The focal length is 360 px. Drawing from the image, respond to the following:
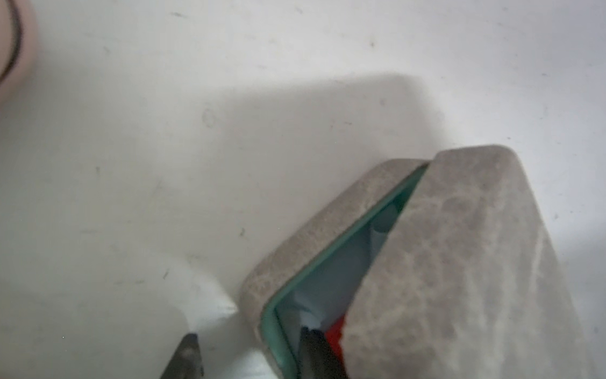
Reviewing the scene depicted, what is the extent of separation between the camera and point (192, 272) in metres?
0.10

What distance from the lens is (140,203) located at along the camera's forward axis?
0.280ft

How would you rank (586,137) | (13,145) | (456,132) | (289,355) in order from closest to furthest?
1. (13,145)
2. (289,355)
3. (456,132)
4. (586,137)

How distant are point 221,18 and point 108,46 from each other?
0.093 ft

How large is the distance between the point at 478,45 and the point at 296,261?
0.09 meters

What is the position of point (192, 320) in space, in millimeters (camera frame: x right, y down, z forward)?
(-30, 32, 97)

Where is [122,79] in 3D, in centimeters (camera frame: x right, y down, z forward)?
(-4.3, -2.4, 7.8)

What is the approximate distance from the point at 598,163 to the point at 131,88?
0.574 ft

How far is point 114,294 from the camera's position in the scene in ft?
0.28

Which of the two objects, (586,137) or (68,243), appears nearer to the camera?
(68,243)

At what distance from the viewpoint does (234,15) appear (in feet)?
0.29

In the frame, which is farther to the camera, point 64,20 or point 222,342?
point 222,342

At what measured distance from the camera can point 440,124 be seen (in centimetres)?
12.2

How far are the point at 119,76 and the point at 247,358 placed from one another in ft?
0.26

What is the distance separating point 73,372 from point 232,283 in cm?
4.3

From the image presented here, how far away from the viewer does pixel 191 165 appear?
0.09 metres

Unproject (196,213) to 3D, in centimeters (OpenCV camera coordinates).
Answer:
(-2.8, 0.6, 9.2)

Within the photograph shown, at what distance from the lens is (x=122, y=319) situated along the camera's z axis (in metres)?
0.09

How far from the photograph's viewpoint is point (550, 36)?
13.8cm

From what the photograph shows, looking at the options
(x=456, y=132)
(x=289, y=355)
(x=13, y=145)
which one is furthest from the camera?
(x=456, y=132)

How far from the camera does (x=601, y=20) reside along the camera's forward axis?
0.15 meters

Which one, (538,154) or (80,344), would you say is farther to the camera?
(538,154)

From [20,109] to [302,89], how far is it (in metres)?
0.07
